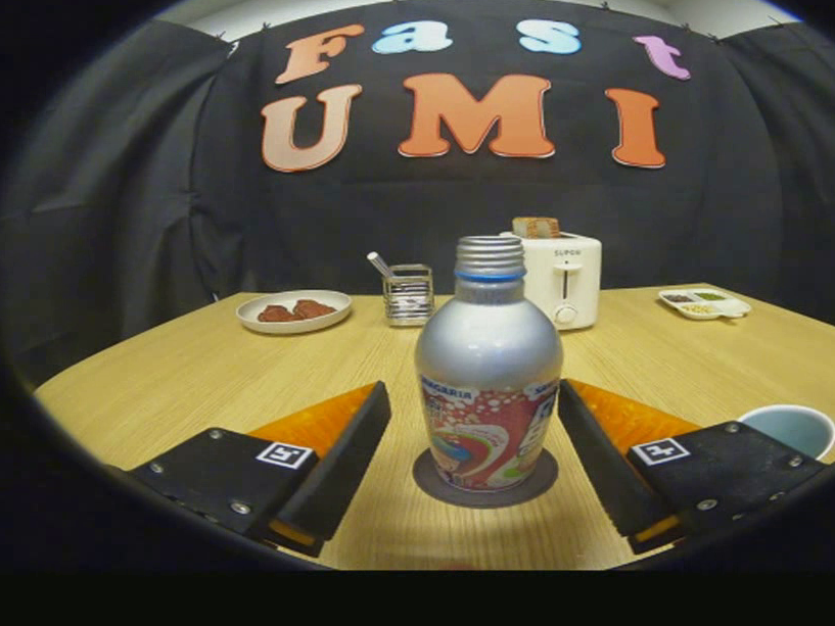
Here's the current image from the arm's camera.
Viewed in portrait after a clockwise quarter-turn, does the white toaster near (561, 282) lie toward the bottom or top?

bottom

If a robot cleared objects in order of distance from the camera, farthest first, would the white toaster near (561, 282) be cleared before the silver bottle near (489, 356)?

yes

